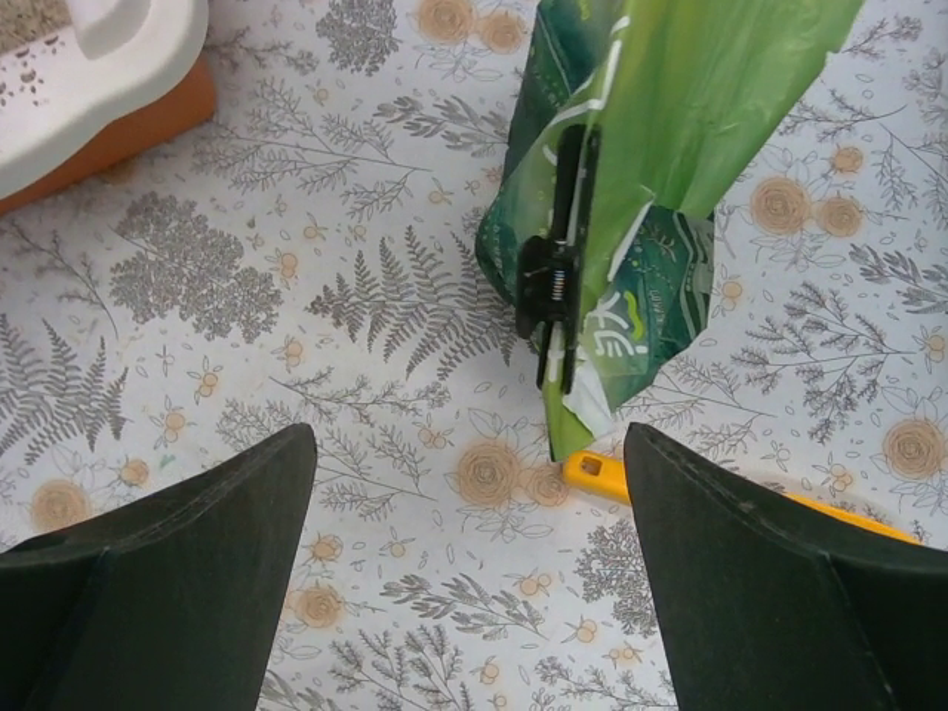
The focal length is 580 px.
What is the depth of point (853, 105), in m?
0.389
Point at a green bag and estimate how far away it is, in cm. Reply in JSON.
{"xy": [686, 85], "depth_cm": 23.1}
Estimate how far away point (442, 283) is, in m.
0.390
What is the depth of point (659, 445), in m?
0.127
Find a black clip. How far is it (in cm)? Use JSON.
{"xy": [551, 259], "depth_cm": 19.8}
